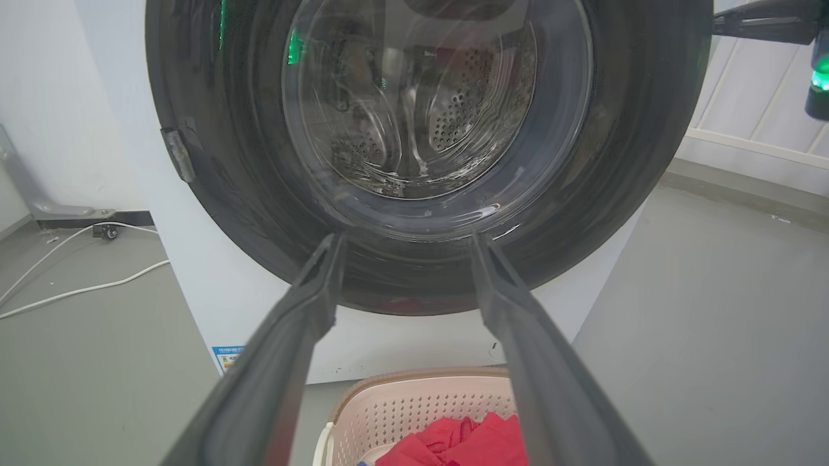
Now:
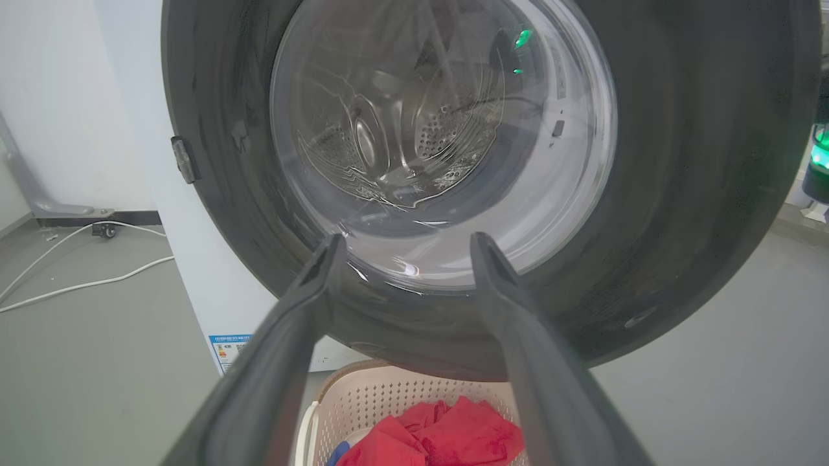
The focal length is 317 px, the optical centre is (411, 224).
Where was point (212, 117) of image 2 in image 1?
[209, 103]
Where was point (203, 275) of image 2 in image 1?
[205, 282]
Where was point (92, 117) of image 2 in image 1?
[90, 114]
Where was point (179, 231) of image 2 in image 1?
[174, 233]
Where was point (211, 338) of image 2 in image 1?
[214, 349]
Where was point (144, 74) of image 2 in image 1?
[131, 55]
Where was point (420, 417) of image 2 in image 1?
[444, 434]
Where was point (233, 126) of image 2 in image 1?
[234, 114]
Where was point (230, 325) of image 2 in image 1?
[235, 335]
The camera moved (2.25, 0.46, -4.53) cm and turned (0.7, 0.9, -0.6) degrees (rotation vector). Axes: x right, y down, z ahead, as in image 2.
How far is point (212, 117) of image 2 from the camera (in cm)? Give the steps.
Same point in image 1: (209, 103)
Lens distortion: small
Without the rotation = (209, 103) rotated by (-0.7, -0.9, 0.6) degrees = (204, 104)
Shift in y = 104 − 117 = -13 px
Pixels from centre = 104 − 224 = -120 px
Depth = (focal length × move down − pixels from centre × move ahead) ÷ shift = (317 × 0.46 − (-120) × (-4.53)) ÷ (-13) = (145.82 − 543.6) ÷ (-13) = -397.78 ÷ (-13) = 30.6 cm
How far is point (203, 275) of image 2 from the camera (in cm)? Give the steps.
Same point in image 1: (205, 282)
Lens distortion: small
Without the rotation = (205, 282) rotated by (-0.7, -0.9, 0.6) degrees = (197, 284)
Shift in y = 284 − 275 = 9 px, too small to triangulate
Depth ≈ 43.1 cm
